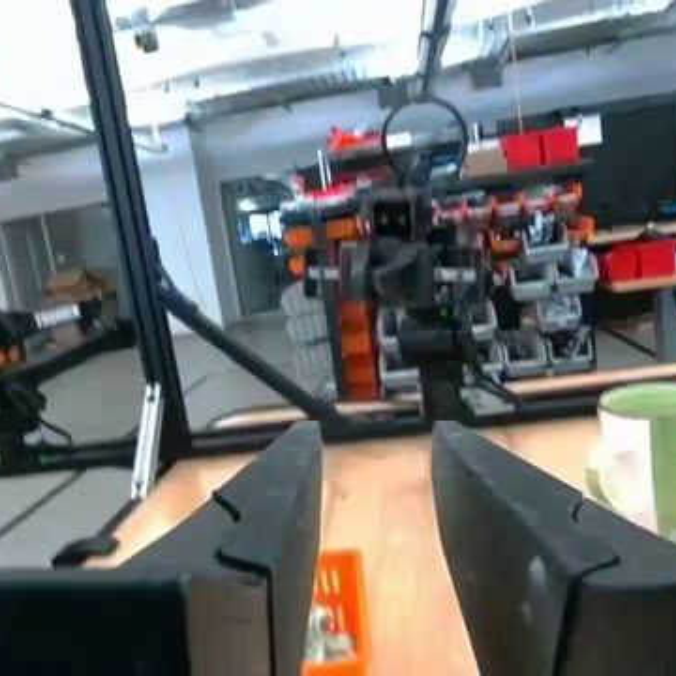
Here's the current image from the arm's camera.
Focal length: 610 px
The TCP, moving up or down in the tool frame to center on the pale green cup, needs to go 16.6 cm down.
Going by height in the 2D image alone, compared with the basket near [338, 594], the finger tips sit higher.
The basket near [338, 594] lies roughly 33.0 cm from the fingertips.
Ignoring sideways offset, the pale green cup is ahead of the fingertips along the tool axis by 27.7 cm.
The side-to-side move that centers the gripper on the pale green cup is 23.3 cm right.
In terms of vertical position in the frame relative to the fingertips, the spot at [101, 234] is further up.
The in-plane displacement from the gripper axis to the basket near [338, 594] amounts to 0.5 cm right and 24.2 cm down.
